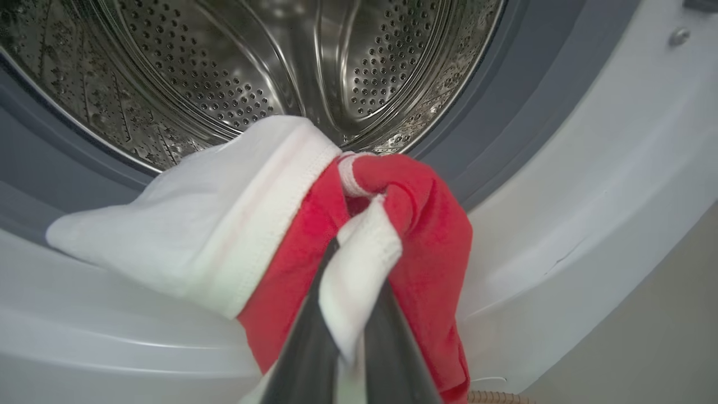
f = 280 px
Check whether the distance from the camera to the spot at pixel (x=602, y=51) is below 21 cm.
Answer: yep
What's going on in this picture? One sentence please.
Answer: A gripper is holding a bunched-up piece of fabric at the open door of a front-loading washing machine.
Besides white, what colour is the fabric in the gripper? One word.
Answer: Red
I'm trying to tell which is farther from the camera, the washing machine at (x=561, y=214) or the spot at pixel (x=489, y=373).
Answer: the spot at pixel (x=489, y=373)
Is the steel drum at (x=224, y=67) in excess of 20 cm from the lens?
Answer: yep
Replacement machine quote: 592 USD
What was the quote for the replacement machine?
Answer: 592 USD
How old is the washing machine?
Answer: Can't tell from the photo.
